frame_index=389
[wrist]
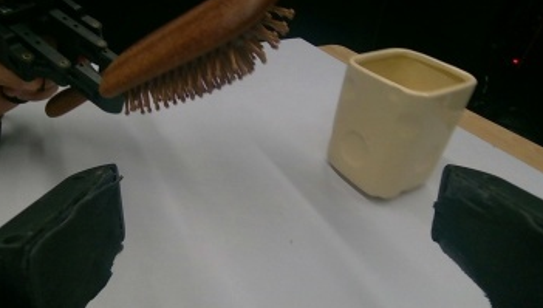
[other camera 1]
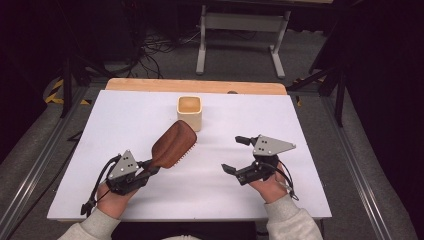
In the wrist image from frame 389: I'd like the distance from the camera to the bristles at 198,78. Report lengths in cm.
21.8
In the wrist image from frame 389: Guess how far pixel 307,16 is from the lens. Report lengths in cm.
135.2
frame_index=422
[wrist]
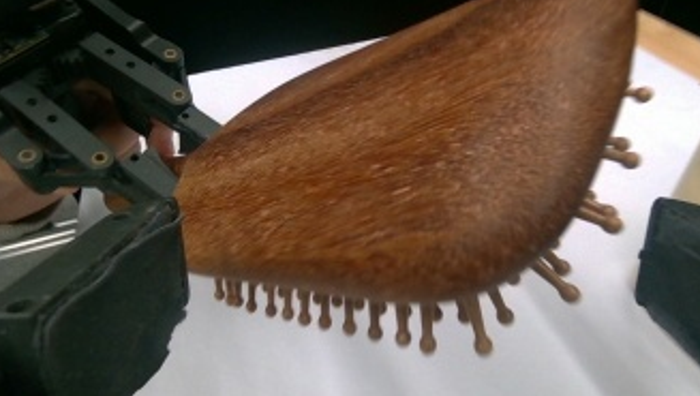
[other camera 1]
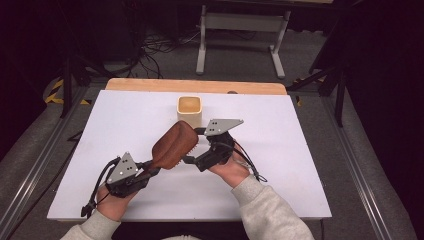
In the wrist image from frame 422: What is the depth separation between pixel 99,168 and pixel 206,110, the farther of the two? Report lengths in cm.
23.7
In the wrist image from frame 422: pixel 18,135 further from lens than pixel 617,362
No
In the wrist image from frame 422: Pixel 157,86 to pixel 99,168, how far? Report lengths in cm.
4.2
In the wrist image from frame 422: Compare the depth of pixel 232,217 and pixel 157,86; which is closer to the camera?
pixel 232,217
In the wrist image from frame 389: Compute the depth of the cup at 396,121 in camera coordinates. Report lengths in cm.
26.1
